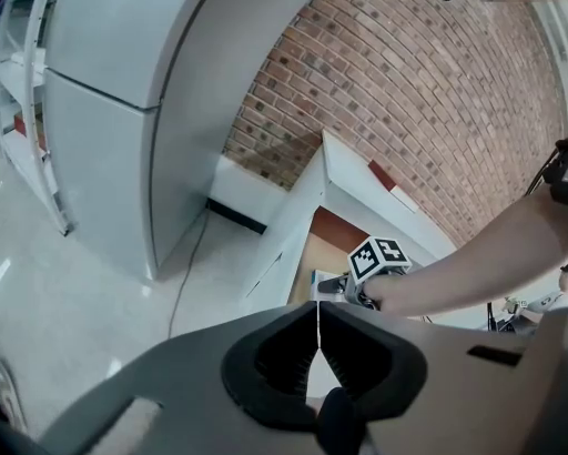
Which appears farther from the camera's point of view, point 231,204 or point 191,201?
point 231,204

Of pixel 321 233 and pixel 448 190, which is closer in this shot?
pixel 321 233

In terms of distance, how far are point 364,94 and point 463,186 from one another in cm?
91.9

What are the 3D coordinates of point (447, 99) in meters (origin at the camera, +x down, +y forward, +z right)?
(-0.654, 0.456, 0.794)

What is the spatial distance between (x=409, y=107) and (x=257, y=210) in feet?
3.30

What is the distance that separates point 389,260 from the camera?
0.23m

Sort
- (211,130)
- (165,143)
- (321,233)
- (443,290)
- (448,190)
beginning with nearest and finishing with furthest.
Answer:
(443,290), (165,143), (321,233), (211,130), (448,190)

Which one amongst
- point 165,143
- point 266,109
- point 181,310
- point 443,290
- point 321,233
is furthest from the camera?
point 266,109

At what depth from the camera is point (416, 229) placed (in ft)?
1.21

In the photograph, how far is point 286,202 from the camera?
814 millimetres

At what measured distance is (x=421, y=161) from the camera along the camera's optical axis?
27.71 inches

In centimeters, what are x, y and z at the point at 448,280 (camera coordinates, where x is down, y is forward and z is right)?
(7.2, 14.7, 20.5)

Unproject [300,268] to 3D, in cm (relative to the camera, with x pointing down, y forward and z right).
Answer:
(11.0, 44.7, 4.2)

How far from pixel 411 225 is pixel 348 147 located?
0.57m

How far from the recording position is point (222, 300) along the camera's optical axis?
0.76 meters

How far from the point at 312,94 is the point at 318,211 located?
584 mm

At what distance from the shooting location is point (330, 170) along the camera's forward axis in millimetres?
288

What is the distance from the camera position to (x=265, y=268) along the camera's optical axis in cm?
58.8

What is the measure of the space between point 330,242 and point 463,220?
4.265 ft

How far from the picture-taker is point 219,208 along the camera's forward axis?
3.419ft

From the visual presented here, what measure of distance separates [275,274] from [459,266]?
0.39 m

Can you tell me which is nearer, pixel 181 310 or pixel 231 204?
pixel 181 310

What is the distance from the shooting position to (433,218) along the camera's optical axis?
0.91 metres
